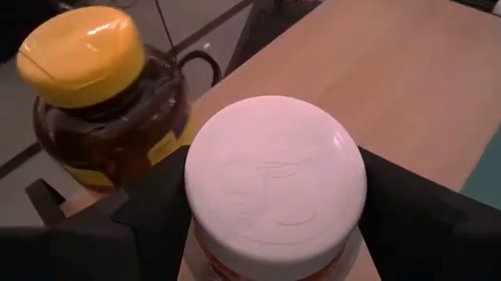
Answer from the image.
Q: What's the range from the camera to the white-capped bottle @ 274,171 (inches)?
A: 3.4 inches
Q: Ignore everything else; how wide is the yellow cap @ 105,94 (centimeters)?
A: 4.9 centimeters
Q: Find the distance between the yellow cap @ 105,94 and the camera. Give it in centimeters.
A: 13.0 centimeters
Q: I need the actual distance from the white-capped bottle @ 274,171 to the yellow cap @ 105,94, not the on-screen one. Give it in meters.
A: 0.081 meters
